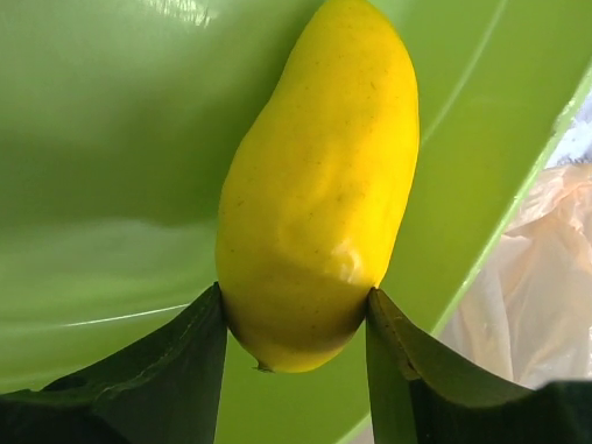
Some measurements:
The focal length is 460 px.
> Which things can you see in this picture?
A yellow mango, a green container, a pale plastic bag and black gripper fingers
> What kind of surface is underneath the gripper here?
A shiny green tray or tub
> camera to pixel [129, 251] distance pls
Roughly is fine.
7 inches
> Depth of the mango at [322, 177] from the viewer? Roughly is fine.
5 inches
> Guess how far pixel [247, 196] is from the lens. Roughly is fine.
5 inches
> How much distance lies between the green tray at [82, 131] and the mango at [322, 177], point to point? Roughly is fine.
3 inches
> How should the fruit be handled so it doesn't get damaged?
Grip it gently to avoid bruising
